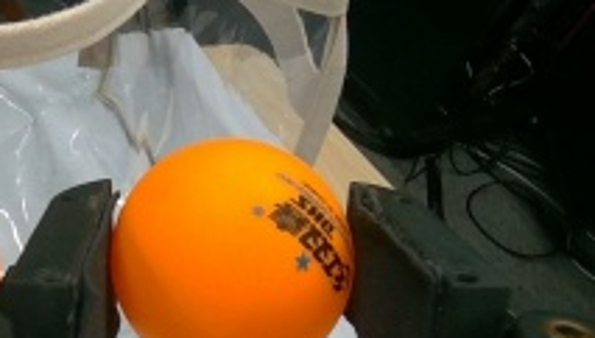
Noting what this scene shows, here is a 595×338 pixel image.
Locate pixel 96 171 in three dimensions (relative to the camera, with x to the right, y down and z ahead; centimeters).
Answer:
(-13.4, 0.1, 38.8)

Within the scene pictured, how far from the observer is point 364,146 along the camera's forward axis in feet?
5.62

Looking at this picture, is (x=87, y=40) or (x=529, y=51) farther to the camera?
(x=529, y=51)

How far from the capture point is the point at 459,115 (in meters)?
1.80

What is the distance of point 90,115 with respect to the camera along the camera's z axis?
1.392 feet

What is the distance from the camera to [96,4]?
0.489 feet

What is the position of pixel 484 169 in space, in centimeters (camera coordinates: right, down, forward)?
(51.6, 0.3, 184.9)

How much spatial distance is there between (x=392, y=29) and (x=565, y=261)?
0.73 m

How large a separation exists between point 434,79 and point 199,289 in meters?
1.59

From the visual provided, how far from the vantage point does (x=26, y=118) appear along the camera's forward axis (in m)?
0.39

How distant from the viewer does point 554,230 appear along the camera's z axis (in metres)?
1.75

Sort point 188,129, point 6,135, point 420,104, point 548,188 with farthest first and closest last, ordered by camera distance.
point 548,188 → point 420,104 → point 188,129 → point 6,135

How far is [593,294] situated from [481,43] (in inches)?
26.36

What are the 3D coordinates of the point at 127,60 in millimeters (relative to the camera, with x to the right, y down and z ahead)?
(-128, -83, 447)

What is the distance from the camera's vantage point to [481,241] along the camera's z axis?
160.1 centimetres

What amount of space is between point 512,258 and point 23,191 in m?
1.44

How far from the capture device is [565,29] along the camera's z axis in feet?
6.07

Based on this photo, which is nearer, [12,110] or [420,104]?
[12,110]

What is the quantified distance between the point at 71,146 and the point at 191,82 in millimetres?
137

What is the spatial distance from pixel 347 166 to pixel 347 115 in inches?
47.88

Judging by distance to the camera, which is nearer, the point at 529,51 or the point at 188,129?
the point at 188,129

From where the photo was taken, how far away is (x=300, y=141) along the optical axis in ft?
0.86

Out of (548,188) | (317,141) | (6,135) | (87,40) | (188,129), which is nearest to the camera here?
(87,40)
